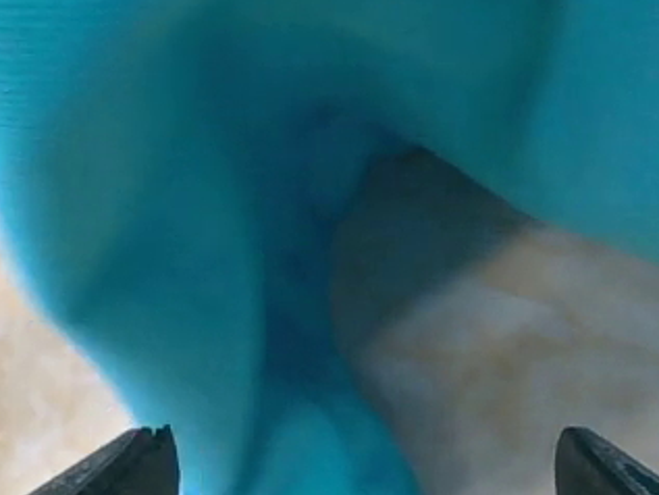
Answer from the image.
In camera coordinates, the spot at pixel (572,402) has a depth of 28.8 cm.
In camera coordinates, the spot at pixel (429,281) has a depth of 33.5 cm.
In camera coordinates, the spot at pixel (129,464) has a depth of 12.3 cm.
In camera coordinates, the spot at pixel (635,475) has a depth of 11.5 cm.
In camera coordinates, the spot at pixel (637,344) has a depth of 28.9 cm.
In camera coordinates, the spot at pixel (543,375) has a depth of 29.7 cm.
